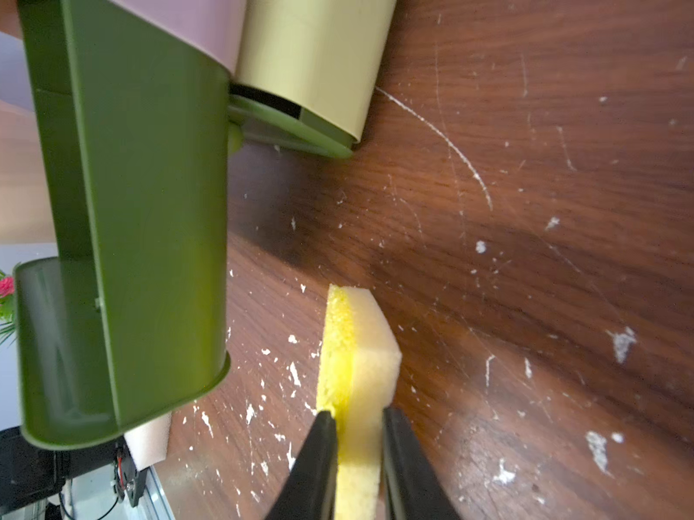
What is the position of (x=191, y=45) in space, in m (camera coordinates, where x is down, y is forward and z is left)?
(-0.065, 0.094, 0.050)

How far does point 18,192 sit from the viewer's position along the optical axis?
391 millimetres

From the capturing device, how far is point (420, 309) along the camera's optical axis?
0.476ft

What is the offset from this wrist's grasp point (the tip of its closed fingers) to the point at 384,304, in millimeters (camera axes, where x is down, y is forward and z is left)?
(-28, 61, -20)

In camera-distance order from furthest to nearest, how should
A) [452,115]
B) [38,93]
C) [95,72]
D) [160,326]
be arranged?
[38,93], [452,115], [160,326], [95,72]

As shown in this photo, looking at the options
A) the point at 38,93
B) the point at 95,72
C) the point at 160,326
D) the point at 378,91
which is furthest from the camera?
the point at 38,93

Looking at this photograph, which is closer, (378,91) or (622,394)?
(622,394)

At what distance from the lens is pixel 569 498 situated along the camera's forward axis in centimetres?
10.6

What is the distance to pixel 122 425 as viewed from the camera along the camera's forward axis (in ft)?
0.367

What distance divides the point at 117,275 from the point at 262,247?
0.138m

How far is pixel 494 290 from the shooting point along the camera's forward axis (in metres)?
0.126

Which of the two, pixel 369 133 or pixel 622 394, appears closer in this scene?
pixel 622 394

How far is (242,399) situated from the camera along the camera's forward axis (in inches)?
9.58

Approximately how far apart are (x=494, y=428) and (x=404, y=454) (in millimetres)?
72

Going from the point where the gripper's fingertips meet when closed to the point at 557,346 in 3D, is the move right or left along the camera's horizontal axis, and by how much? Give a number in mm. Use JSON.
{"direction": "right", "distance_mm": 80}

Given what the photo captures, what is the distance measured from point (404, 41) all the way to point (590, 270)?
0.445 feet

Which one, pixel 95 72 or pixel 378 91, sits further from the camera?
pixel 378 91

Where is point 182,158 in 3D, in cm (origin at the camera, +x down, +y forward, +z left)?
(-3.3, 10.2, 5.7)

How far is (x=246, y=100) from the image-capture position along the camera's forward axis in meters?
0.123

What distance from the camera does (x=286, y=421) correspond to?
20.5 cm

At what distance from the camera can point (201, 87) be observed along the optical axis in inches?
3.93

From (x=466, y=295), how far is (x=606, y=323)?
4.9 cm

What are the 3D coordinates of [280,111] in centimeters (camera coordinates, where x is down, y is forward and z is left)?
(-6.0, 12.6, 2.9)

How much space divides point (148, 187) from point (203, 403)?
258mm

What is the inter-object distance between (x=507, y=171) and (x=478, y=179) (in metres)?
0.012

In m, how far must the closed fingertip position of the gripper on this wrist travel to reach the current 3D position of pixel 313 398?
0.103

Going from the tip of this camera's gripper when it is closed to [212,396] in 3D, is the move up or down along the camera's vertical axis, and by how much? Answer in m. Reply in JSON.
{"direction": "down", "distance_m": 0.070}
